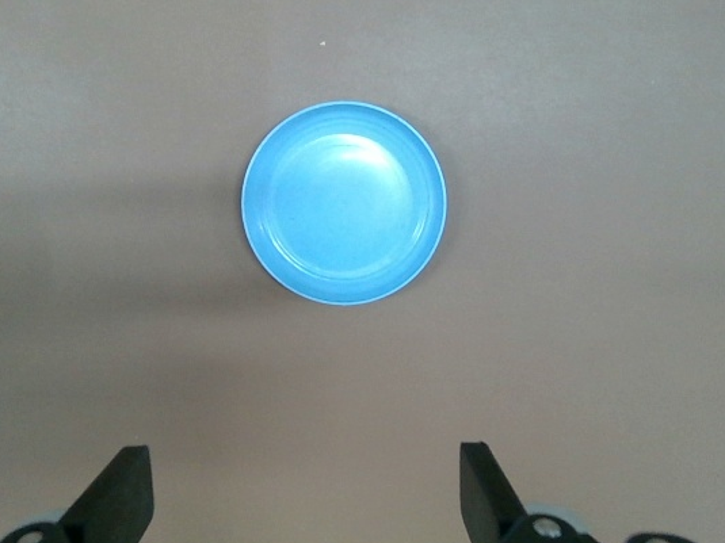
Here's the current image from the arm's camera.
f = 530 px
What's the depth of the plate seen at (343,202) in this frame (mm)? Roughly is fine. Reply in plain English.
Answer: By my estimate, the plate seen at (343,202) is 516 millimetres from the camera.
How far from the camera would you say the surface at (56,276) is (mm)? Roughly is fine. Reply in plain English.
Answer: The surface at (56,276) sits 537 millimetres from the camera.
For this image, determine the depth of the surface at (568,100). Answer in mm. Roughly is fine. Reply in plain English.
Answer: Relative to the camera, the surface at (568,100) sits at a depth of 500 millimetres.
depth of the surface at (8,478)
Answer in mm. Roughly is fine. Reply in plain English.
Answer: The depth of the surface at (8,478) is 597 millimetres.
